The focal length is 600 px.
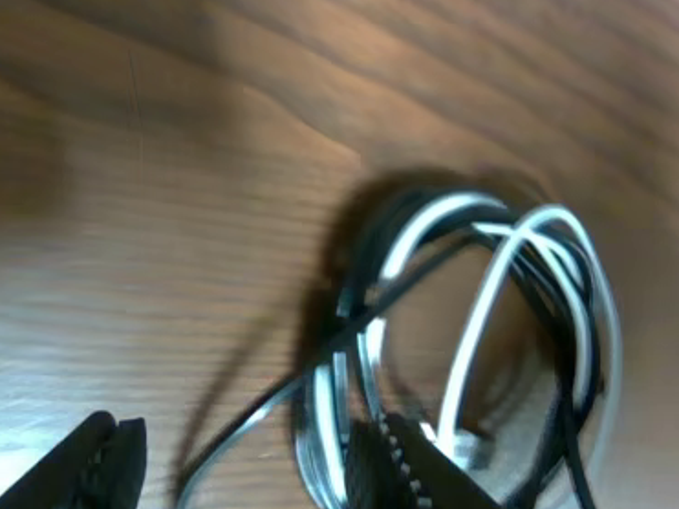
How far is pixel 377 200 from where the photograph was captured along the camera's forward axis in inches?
6.78

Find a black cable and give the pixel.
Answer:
(224, 440)

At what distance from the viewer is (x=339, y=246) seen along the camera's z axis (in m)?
0.168

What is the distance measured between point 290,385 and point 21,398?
0.231ft

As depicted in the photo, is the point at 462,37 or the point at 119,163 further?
the point at 462,37

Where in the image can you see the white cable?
(489,301)

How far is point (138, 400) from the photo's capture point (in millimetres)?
141

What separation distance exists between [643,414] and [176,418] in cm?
21.3

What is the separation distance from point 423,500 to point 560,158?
0.167 m

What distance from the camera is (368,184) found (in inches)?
6.67

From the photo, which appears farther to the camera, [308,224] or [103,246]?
[308,224]

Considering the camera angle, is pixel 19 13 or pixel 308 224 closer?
pixel 19 13

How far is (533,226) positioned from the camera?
0.628ft

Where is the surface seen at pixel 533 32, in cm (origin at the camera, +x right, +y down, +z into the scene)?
(6.0, -7.0, 19.5)

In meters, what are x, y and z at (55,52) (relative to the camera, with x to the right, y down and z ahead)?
(-0.059, -0.042, 0.116)

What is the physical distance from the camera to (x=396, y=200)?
0.575 feet

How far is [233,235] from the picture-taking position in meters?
0.148

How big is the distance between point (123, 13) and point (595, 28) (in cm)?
16.1

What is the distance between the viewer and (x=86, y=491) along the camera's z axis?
73 mm
